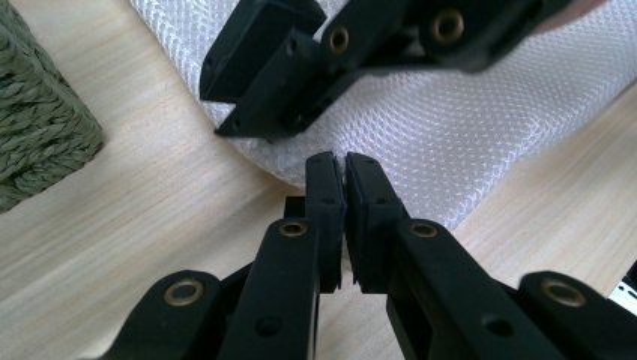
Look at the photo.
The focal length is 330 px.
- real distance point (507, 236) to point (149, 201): 0.15 metres
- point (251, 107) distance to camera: 0.09 metres
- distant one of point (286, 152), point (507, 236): point (507, 236)
